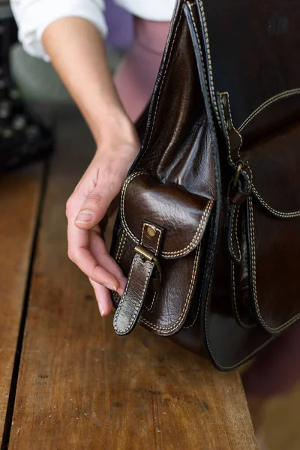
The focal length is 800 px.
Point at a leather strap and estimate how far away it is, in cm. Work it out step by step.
Location: (139, 279)
Opposite edges: (121, 334), (157, 225)
Size in the image = √((157 − 121)² + (334 − 225)²) = 115 px
Physical size ≈ 9.5 cm
Distance from the camera = focal length × physical size ÷ size in the image = 800 × 9.5 ÷ 115 = 66.1 cm
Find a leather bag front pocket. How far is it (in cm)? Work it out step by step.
Location: (167, 242)
Opposite edges: (158, 181), (164, 335)
Size in the image = √((164 − 158)² + (335 − 181)²) = 154 px
Physical size ≈ 12.7 cm
Distance from the camera = focal length × physical size ÷ size in the image = 800 × 12.7 ÷ 154 = 66.0 cm
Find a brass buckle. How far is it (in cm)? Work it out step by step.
Location: (149, 258)
Opposite edges: (136, 245), (162, 275)
Size in the image = √((162 − 136)² + (275 − 245)²) = 40 px
Physical size ≈ 3.2 cm
Distance from the camera = focal length × physical size ÷ size in the image = 800 × 3.2 ÷ 40 = 64.0 cm
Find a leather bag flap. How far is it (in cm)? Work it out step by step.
Location: (164, 213)
Opposite edges: (122, 189), (202, 235)
Size in the image = √((202 − 122)² + (235 − 189)²) = 92 px
Physical size ≈ 7.5 cm
Distance from the camera = focal length × physical size ÷ size in the image = 800 × 7.5 ÷ 92 = 65.2 cm
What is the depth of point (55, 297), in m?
0.808
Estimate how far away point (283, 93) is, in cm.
70.3
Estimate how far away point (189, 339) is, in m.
0.700
